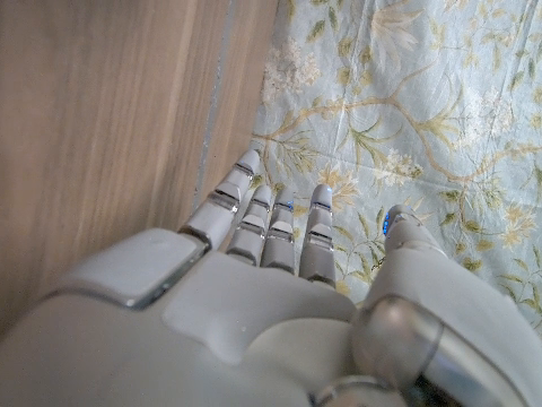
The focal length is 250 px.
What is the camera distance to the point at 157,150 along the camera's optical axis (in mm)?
176

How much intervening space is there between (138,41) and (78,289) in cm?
12.3

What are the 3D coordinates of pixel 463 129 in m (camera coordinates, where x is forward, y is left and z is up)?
(0.485, -0.402, 0.142)

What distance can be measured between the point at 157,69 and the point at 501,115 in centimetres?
65.3

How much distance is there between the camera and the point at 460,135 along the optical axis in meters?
0.487

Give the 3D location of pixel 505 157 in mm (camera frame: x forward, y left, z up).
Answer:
(495, -511, 92)

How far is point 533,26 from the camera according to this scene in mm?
463

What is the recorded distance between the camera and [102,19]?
0.113 meters

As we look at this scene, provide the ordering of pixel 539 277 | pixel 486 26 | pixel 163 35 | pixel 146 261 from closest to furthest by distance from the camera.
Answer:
pixel 146 261, pixel 163 35, pixel 486 26, pixel 539 277

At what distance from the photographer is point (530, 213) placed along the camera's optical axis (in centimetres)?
51.0

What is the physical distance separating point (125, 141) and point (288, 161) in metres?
0.400

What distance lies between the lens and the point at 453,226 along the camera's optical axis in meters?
0.518

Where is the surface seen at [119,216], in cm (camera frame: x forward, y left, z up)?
(15.0, 8.3, -0.7)

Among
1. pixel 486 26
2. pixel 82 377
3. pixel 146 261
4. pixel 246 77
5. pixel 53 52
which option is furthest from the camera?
pixel 486 26

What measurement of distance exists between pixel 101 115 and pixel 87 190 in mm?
32

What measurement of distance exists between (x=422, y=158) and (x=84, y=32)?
1.828ft

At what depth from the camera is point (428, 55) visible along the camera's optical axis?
0.465 meters

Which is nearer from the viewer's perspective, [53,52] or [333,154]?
[53,52]

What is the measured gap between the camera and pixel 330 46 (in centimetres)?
49.5

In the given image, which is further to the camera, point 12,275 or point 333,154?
point 333,154

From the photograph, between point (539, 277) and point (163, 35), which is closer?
point (163, 35)

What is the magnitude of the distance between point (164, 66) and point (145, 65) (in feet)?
0.065

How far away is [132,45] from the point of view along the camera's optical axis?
0.435 ft
